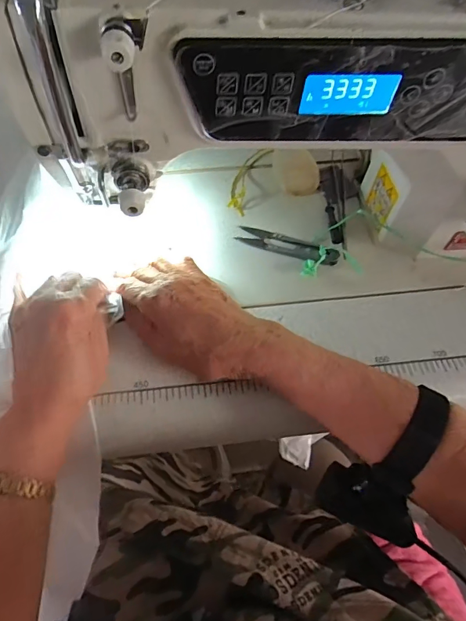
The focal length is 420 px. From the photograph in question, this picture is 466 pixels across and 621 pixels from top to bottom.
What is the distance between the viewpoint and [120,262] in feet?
1.266

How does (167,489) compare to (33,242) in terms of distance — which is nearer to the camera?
(33,242)

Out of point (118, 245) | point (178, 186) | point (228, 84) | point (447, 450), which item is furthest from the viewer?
point (178, 186)

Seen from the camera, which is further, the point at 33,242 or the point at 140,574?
the point at 140,574

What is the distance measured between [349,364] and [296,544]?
27.5 centimetres

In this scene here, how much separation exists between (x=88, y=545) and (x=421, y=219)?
0.371m

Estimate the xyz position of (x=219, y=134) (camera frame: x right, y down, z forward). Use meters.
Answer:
(-0.009, -0.110, 0.262)

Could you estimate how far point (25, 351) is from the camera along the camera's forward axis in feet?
0.927

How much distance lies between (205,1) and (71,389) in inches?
9.52

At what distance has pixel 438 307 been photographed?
1.252ft

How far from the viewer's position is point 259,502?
53.7cm

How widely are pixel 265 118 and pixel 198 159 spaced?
8.71 inches

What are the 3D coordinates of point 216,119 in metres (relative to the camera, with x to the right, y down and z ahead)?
(-0.010, -0.116, 0.253)

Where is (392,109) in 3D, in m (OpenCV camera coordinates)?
(0.098, -0.124, 0.260)

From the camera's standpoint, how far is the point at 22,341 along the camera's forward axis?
28.4 cm

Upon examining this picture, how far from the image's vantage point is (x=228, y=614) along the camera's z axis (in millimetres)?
394

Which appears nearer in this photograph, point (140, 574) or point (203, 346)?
point (203, 346)

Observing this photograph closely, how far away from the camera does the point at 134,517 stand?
0.434m

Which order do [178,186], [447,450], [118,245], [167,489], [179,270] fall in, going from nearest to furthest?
[447,450], [179,270], [118,245], [178,186], [167,489]

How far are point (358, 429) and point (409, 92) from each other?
0.715ft

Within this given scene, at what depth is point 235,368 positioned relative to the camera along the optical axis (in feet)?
1.021

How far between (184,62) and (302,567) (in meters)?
0.425

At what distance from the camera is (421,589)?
41.2 centimetres
